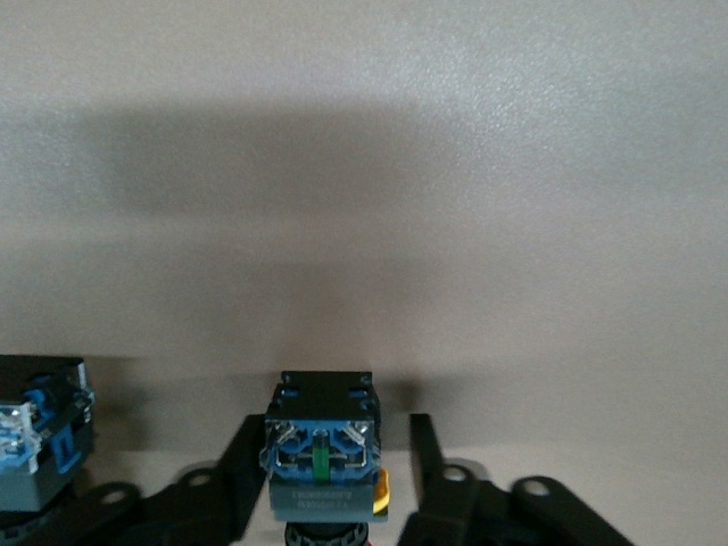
The spot at 418,68 — depth? No need to be exact. Tell me briefly.
Looks like 13 cm.
Camera distance of the spot at 497,307? No need to be exact. Tell me briefly.
15 cm.
how far away is the spot at 446,468 from the camera in this shot
No need to be exact. Tell me briefly.
Close to 12 cm.
Who's farther from the camera here, the spot at 537,399 or the spot at 444,510? Answer in a sentence.
It's the spot at 537,399.
Distance of the spot at 642,221 from the lens? No need to be exact. Answer in a sentence.
I'd estimate 14 cm.
Let me know the depth of the spot at 353,258. No need to be exact. Tell me briefly.
Close to 14 cm.
For the log: distance between the spot at 642,221 and the spot at 497,307? No need to be exact. Tell me briefly.
roughly 5 cm
